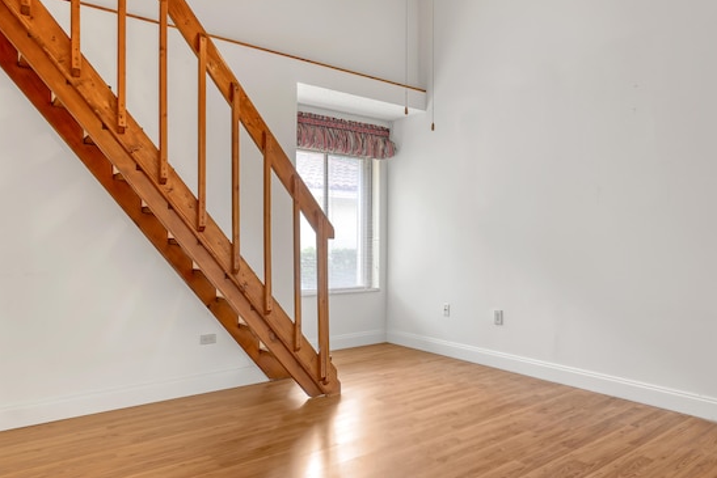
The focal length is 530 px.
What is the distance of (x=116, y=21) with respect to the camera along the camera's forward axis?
359 cm

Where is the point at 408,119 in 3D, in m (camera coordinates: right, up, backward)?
(0.53, 1.26, -5.55)

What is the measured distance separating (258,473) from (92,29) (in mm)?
2964

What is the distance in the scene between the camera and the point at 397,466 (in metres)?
2.61

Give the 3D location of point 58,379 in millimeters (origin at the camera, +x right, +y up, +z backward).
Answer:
(-1880, -879, -3381)

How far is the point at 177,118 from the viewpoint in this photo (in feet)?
12.7

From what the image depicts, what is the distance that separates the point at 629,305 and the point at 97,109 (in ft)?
11.7

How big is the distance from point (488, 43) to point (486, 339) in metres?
2.66

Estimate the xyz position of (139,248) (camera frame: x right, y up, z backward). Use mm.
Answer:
(-1507, -63, -3692)

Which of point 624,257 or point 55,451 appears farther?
point 624,257

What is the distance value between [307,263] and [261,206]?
1079 millimetres

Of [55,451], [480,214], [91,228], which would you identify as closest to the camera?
[55,451]

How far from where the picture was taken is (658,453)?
9.06 feet

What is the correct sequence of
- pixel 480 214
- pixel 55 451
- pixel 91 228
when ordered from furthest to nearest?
pixel 480 214 → pixel 91 228 → pixel 55 451

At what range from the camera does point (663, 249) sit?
349 centimetres

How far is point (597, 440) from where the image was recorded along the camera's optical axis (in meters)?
2.94

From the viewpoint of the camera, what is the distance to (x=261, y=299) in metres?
3.46

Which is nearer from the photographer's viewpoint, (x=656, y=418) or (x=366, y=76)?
(x=656, y=418)

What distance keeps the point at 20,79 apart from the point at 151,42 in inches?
35.6

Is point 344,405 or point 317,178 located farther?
point 317,178

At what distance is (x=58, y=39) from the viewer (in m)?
2.61

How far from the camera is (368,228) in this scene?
5.78 m

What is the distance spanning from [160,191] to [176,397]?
165 centimetres
